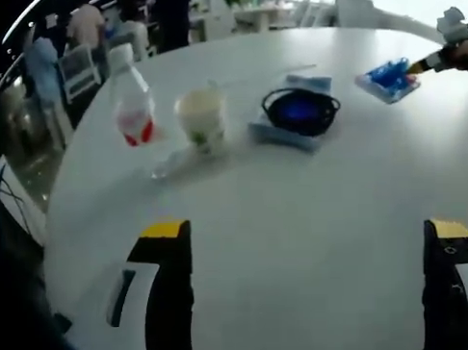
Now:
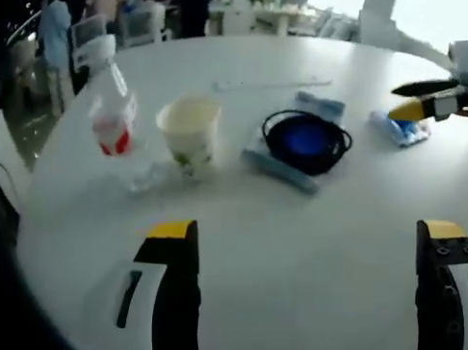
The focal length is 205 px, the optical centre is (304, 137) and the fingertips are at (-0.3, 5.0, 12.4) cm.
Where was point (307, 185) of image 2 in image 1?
[308, 144]
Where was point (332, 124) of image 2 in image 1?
[322, 95]
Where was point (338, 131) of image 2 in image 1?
[328, 99]
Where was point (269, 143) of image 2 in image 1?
[270, 117]
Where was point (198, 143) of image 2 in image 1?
[213, 121]
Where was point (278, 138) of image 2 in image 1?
[277, 112]
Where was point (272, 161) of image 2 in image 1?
[274, 129]
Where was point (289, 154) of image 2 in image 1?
[288, 122]
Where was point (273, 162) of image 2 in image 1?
[275, 130]
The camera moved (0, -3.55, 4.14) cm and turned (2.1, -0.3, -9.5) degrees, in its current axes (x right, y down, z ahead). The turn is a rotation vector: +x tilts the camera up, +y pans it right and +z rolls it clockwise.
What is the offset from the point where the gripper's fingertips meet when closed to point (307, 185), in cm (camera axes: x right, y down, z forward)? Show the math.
Match in image 1: (308, 144)
Lens distortion: small
With the camera's turn undone = (308, 144) rotated by (-2.1, 0.3, 9.5) degrees = (307, 152)
Disparity in y = 152 − 185 = -33 px
Pixels from centre = 152 − 137 = 15 px
Depth = (focal length × move down − pixels from centre × move ahead) ÷ disparity = (205 × (-3.55) − 15 × 4.14) ÷ (-33) = (-727.75 − 62.1) ÷ (-33) = -789.85 ÷ (-33) = 23.9 cm
Right of the camera = (x − centre x) × depth ÷ focal length = (307 − 304) × 23.9 ÷ 205 = 0.3 cm
Down from the camera = (y − centre y) × depth ÷ focal length = (185 − 137) × 23.9 ÷ 205 = 5.6 cm
Offset = (right, down, depth) − fingertips = (0.3, 5.6, 23.9) − (-0.3, 5.0, 12.4) = (0.6, 0.6, 11.5) cm
Would closing now pinch that exact spot? no
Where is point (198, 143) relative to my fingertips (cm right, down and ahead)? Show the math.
Match in image 1: (213, 121)
Lens distortion: too large to triangulate
Estimated depth ≈ 17.8 cm
Right of the camera ≈ -10.2 cm
Down from the camera ≈ 0.6 cm
Offset = (right, down, depth) − fingertips = (-10.2, 0.6, 17.8) − (-0.3, 5.0, 12.4) = (-9.9, -4.4, 5.4) cm
Would closing now pinch that exact spot? no
